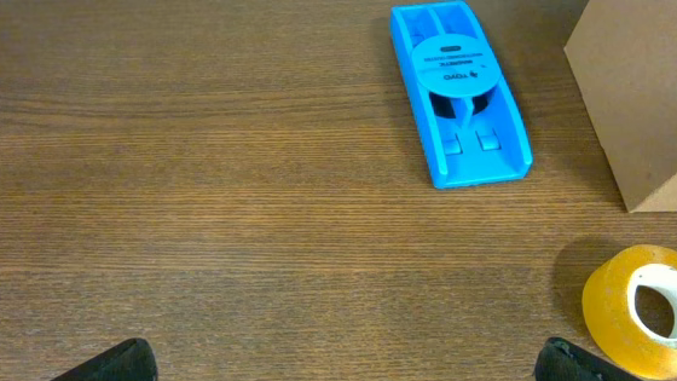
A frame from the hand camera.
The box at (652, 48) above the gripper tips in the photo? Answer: yes
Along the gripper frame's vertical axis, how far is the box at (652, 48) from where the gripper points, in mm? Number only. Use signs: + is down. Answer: -63
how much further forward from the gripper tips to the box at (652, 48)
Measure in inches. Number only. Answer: 5.6
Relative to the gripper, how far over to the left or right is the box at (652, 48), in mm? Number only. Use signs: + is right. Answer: 152
